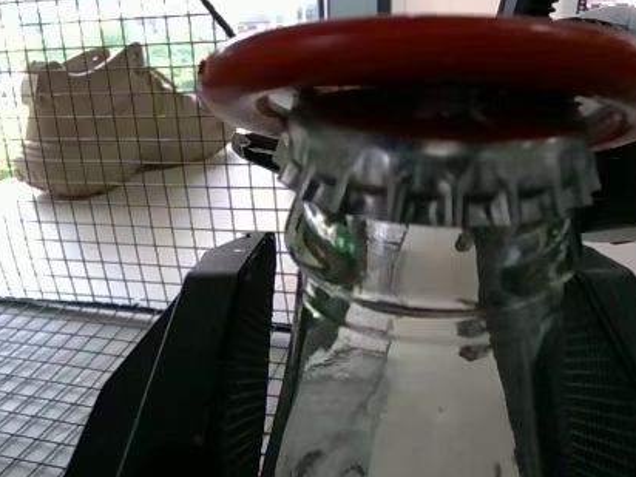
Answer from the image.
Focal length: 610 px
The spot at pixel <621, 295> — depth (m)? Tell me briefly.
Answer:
The z-distance from the camera to the spot at pixel <621, 295> is 0.083 metres.
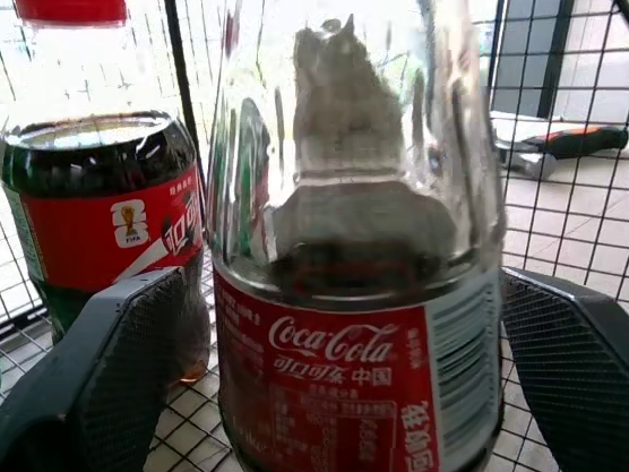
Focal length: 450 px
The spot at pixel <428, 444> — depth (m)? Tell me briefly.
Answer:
The z-distance from the camera to the spot at pixel <428, 444> is 0.064 metres.
